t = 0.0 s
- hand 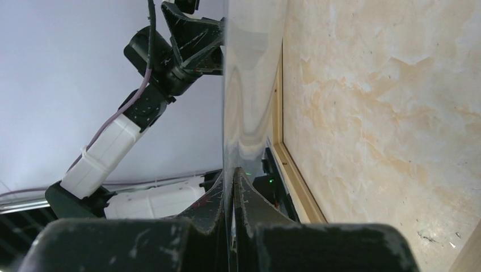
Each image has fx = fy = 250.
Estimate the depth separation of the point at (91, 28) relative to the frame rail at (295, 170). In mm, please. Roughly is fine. 178
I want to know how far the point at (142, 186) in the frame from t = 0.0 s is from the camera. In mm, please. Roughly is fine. 864
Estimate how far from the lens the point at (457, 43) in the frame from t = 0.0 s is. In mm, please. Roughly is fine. 100
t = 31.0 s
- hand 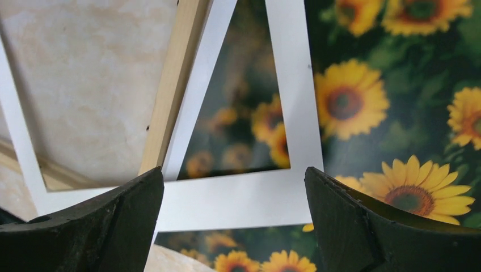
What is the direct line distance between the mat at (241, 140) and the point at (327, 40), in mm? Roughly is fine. 100
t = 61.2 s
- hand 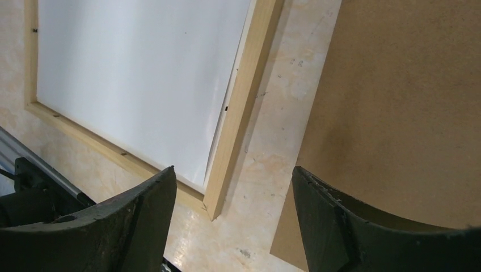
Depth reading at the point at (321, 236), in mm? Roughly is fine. 98
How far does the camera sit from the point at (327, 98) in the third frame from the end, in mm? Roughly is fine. 228
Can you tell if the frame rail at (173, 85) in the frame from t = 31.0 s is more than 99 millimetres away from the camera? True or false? True
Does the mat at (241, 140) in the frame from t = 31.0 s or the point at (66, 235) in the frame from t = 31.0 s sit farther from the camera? mat at (241, 140) in the frame from t = 31.0 s
